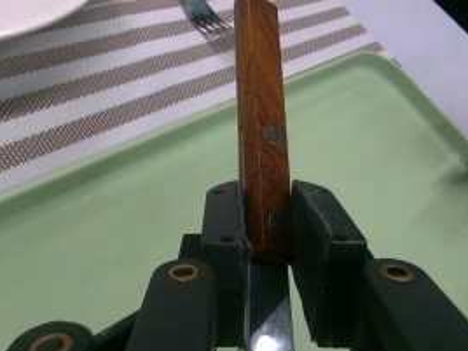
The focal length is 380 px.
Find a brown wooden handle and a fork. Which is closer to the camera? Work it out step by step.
Brown wooden handle: pixel (261, 114), depth ≈ 10.6 cm
Fork: pixel (217, 23), depth ≈ 26.3 cm
Comparison: 10.6 < 26.3
Answer: brown wooden handle
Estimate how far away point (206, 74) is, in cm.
23.6
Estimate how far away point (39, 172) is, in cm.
16.5
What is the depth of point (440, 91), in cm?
34.6
